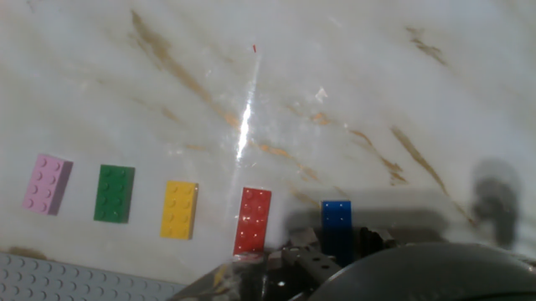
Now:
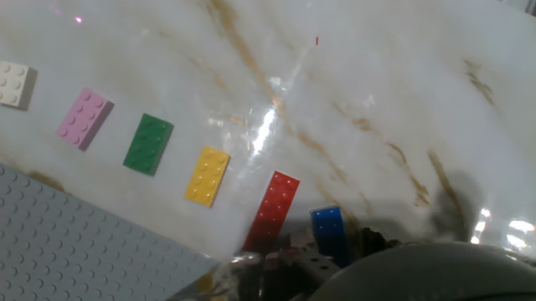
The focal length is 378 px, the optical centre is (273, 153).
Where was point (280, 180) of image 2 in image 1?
[251, 194]
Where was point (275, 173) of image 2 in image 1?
[245, 189]
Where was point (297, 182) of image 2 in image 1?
[269, 192]
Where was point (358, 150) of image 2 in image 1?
[321, 146]
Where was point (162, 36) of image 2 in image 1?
[102, 83]
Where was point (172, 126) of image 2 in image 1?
[133, 170]
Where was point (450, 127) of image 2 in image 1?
[407, 99]
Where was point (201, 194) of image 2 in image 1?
[177, 229]
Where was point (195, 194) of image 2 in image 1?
[171, 230]
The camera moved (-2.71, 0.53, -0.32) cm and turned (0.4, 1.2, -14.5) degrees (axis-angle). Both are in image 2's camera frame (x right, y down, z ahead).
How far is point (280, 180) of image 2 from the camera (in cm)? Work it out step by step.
Same point in image 1: (251, 194)
Lens distortion: small
Without the rotation = (251, 194) rotated by (-0.4, -1.2, 14.5) degrees = (233, 189)
Disparity in x = 233 − 280 = -47 px
Pixels from centre = 233 − 273 = -40 px
Depth = (focal length × move right − pixels from centre × move ahead) / disparity = (378 × (-2.71) − (-40) × (-0.32)) / (-47) = (-1024.38 − 12.8) / (-47) = -1037.18 / (-47) = 22.1 cm
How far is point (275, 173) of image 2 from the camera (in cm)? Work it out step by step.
Same point in image 1: (245, 189)
Lens distortion: small
Without the rotation = (245, 189) rotated by (-0.4, -1.2, 14.5) degrees = (229, 183)
Disparity in x = 229 − 275 = -46 px
Pixels from centre = 229 − 273 = -44 px
Depth = (focal length × move right − pixels from centre × move ahead) / disparity = (378 × (-2.71) − (-44) × (-0.32)) / (-46) = (-1024.38 − 14.08) / (-46) = -1038.46 / (-46) = 22.6 cm
